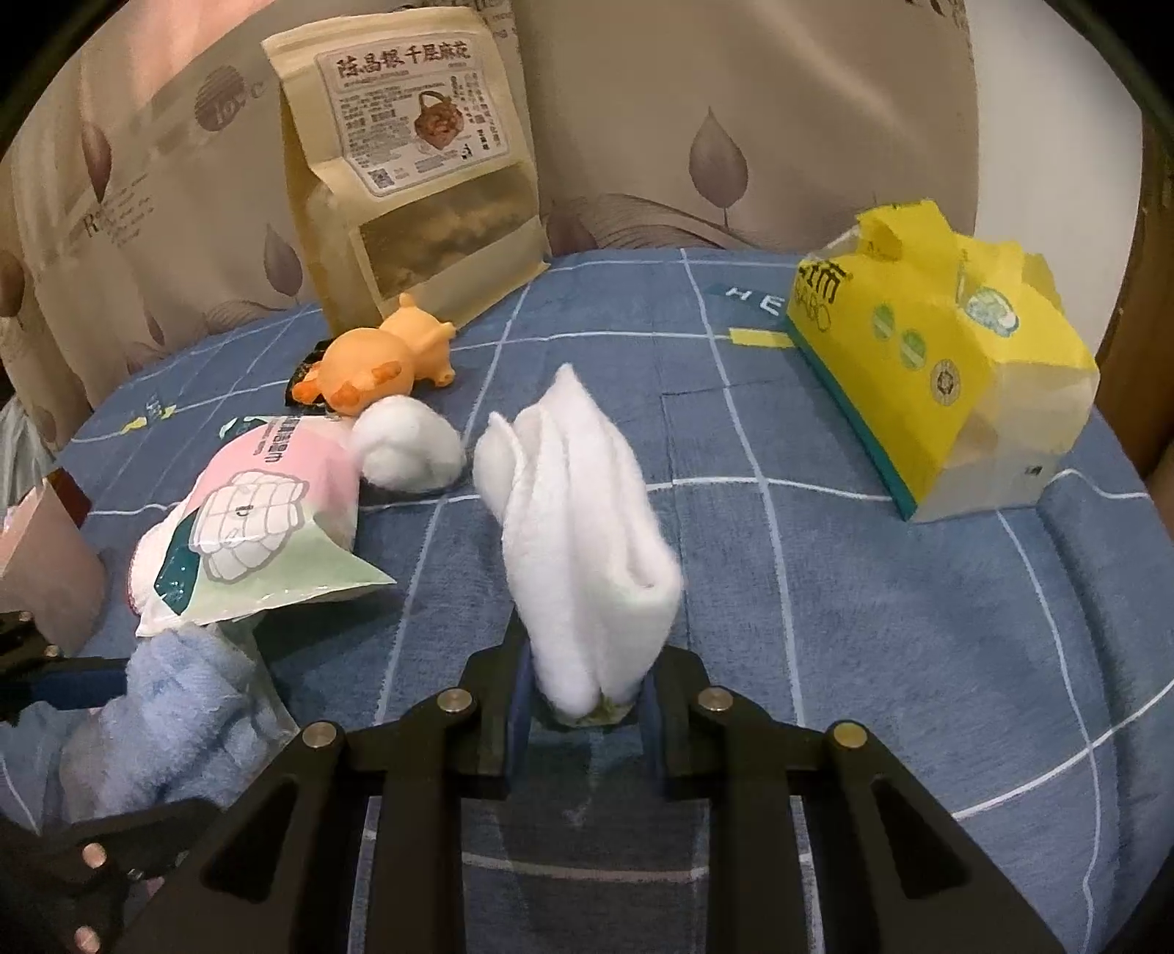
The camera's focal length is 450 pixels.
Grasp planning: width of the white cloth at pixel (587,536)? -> 3.3 cm
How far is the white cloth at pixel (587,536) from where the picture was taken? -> 8.6 cm
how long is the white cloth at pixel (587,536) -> 7.3 cm
